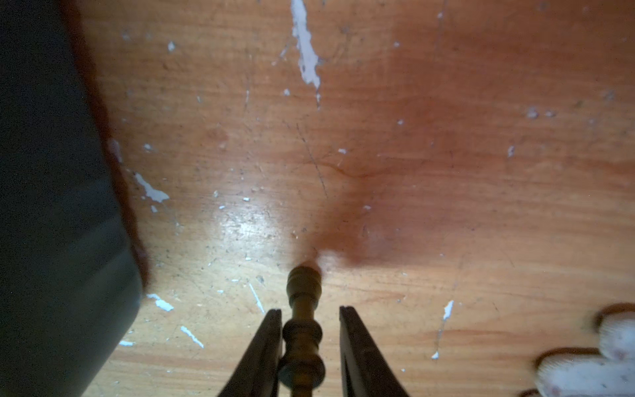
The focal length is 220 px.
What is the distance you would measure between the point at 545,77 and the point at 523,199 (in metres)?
0.047

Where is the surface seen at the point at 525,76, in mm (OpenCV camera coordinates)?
(80, -41, 83)

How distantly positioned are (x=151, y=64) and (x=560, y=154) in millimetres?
168

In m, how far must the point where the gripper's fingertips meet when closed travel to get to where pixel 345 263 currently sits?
0.031

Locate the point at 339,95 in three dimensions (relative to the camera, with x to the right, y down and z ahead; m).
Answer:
(0.011, -0.036, 0.087)

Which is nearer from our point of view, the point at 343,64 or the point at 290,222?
the point at 343,64

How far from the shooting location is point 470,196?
0.099 meters

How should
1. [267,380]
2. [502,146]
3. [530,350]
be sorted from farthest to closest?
[530,350]
[502,146]
[267,380]

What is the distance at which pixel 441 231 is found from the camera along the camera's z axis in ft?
0.347

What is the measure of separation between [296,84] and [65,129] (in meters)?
0.081

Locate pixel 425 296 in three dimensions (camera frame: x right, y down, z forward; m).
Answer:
(0.062, 0.052, 0.120)

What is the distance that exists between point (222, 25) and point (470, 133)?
0.103 meters

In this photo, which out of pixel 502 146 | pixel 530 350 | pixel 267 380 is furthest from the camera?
pixel 530 350

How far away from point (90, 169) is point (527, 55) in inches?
6.62

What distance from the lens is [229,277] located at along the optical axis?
4.70 inches

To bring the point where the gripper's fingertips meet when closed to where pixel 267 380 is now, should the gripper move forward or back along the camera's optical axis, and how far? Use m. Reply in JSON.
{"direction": "back", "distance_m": 0.026}

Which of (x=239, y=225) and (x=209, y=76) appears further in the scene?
(x=239, y=225)

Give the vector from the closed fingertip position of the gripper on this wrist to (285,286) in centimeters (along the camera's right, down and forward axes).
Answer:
(-1.4, -0.4, 2.5)

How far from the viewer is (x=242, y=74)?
86mm

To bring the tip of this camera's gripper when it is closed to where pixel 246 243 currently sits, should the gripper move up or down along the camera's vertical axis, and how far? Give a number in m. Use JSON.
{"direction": "up", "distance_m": 0.027}

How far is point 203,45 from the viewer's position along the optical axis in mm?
83

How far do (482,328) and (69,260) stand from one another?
0.194 m

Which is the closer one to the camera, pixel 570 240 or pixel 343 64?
pixel 343 64

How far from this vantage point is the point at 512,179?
96mm

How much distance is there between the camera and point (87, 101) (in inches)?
3.55

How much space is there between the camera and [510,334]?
127 mm

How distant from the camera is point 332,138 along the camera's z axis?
0.093m
